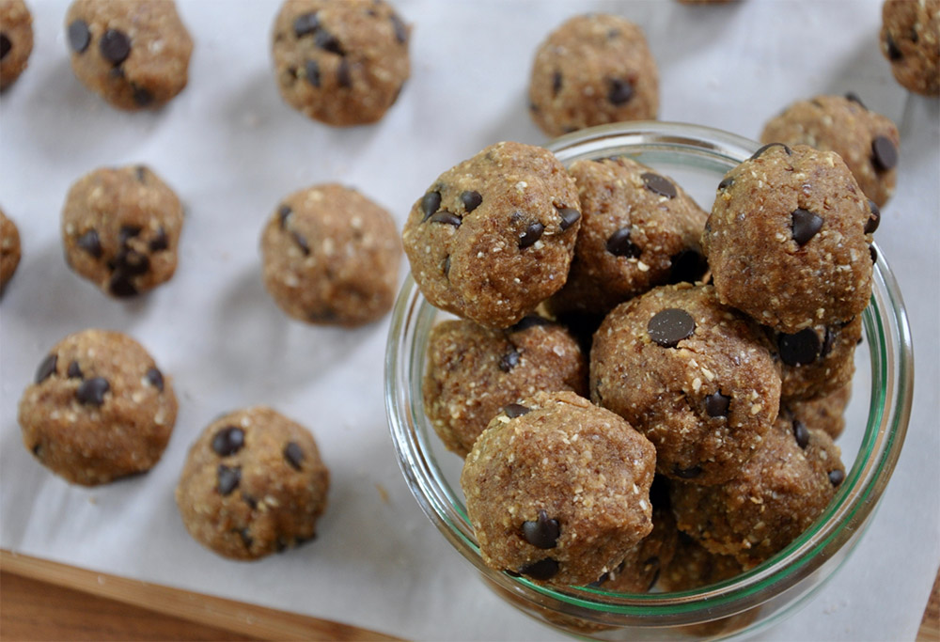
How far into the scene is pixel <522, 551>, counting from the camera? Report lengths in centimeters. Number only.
23.2
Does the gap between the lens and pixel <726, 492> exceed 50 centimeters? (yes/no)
no
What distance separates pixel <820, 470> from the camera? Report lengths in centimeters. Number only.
26.0
